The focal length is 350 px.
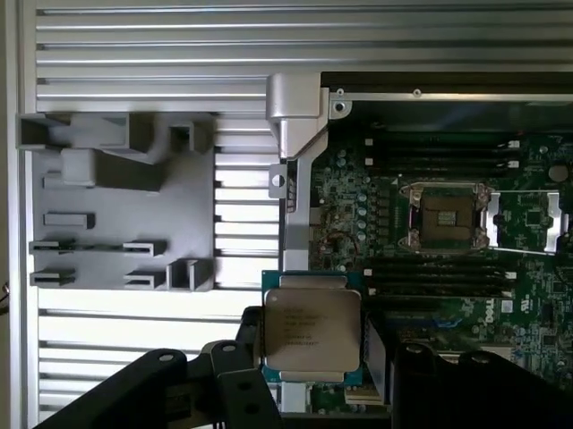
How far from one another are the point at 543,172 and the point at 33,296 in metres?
0.59

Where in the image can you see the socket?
(445,216)

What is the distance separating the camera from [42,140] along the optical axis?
39.9 centimetres

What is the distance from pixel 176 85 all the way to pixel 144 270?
0.708 feet

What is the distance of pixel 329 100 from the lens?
0.23 m

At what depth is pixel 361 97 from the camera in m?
0.23

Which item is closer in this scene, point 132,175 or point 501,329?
point 132,175

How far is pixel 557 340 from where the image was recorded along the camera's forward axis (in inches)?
14.74

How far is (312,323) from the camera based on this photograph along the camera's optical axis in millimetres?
142

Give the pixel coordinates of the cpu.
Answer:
(312, 328)

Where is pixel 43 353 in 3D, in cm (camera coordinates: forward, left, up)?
(42.2, 29.4, -16.4)

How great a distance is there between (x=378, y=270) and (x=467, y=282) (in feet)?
0.31

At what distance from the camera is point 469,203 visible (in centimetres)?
37.0

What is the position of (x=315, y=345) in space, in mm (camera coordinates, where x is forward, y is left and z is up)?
(141, -12, -51)

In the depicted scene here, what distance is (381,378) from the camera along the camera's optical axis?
0.11 m

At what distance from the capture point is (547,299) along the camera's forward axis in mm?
374

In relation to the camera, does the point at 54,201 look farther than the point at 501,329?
Yes

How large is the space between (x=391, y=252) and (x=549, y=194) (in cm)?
15.5
